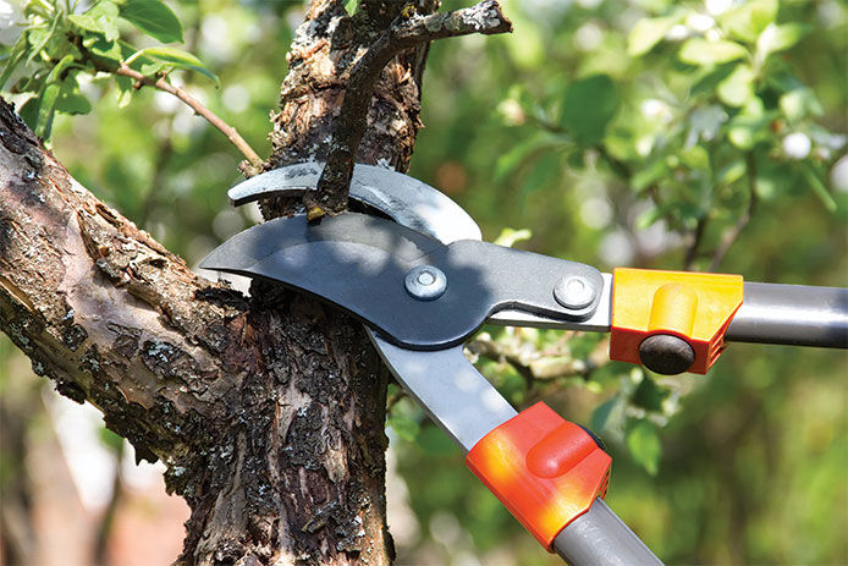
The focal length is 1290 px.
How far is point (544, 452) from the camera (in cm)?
49.6
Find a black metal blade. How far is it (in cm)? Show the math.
Location: (384, 268)
Opposite edges: (215, 249), (596, 305)
Apparent size = √((596 − 215)² + (305 − 249)²) = 385 px
Real size ≈ 15.9 cm
Distance from the camera = focal length × real size / apparent size = 1290 × 15.9 / 385 = 53.3 cm
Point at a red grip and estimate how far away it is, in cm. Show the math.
Location: (541, 470)
Opposite edges: (486, 434), (592, 503)
Apparent size = √((592 − 486)² + (503 − 434)²) = 126 px
Real size ≈ 4.8 cm
Distance from the camera = focal length × real size / apparent size = 1290 × 4.8 / 126 = 49.1 cm
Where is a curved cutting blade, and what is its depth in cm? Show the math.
Location: (374, 194)
Opposite edges: (232, 187), (479, 229)
Apparent size = √((479 − 232)² + (229 − 187)²) = 251 px
Real size ≈ 10.6 cm
Distance from the camera = focal length × real size / apparent size = 1290 × 10.6 / 251 = 54.5 cm
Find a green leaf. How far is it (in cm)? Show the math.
Location: (175, 61)
Opposite edges: (137, 51), (220, 81)
Apparent size = √((220 − 137)² + (81 − 51)²) = 88 px
Real size ≈ 4.0 cm
Distance from the camera = focal length × real size / apparent size = 1290 × 4.0 / 88 = 58.6 cm
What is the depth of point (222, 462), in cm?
49.1
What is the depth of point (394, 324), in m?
0.51
